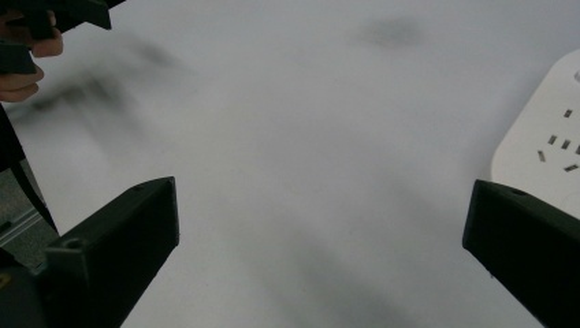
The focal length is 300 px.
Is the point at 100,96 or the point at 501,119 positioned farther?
the point at 100,96

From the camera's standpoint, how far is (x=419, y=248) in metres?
0.176

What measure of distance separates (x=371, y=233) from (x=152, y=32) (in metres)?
0.398

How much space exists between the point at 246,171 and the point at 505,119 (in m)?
0.195

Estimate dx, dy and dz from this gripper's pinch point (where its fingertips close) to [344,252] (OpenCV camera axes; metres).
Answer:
(0.025, 0.048, 0.072)

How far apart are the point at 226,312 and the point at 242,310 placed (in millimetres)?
10

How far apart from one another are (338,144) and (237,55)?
0.576ft

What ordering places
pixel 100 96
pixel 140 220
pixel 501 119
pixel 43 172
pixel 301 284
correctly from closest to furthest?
pixel 140 220 < pixel 301 284 < pixel 501 119 < pixel 43 172 < pixel 100 96

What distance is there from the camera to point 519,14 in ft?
0.905

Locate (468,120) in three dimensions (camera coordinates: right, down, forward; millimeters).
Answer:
(133, -32, 220)

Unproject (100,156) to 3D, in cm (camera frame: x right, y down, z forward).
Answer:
(-18.1, -0.7, 28.4)

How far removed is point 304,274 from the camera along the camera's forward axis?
18.2cm

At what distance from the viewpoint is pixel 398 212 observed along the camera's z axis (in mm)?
191

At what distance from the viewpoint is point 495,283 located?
0.158m

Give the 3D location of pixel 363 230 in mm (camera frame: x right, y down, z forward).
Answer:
(47, 42, 190)

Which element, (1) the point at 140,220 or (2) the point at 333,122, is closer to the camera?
(1) the point at 140,220

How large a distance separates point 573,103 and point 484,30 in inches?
5.12

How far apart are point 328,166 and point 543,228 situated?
0.158 m

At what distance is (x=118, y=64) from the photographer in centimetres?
37.6

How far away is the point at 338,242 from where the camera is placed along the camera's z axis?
0.619 feet

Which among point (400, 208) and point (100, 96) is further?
point (100, 96)

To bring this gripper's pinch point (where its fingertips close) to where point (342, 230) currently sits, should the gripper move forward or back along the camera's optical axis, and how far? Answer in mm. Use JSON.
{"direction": "forward", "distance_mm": 80}

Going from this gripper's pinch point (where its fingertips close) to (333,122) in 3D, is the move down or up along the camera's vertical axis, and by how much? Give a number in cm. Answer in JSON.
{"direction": "up", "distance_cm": 4.1}

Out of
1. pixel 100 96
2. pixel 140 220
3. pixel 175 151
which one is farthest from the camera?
pixel 100 96

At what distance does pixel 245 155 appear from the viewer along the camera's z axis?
24.7cm

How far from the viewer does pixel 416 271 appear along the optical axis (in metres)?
0.170

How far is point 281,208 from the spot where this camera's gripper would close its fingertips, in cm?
10.3
